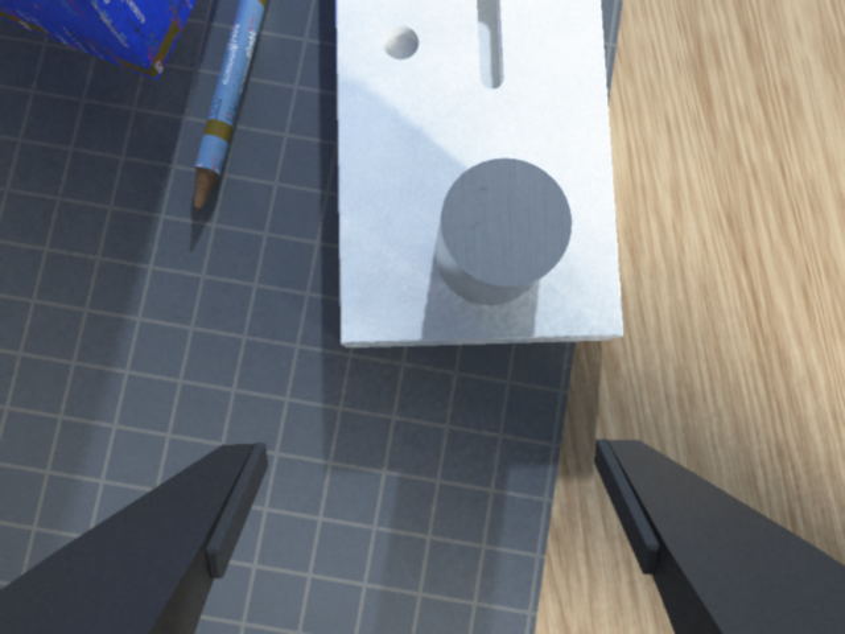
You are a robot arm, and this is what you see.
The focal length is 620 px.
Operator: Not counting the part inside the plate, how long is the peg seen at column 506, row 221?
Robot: Approx. 0.037 m
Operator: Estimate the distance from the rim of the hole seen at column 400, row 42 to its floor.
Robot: Approx. 0.006 m
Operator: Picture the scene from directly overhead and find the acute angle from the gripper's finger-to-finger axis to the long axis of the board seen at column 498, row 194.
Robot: Approx. 89°
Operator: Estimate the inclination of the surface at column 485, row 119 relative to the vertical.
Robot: Approx. 90°
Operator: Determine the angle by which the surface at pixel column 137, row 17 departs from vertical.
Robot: Approx. 0°
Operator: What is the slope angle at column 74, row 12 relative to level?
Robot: Approx. 90°
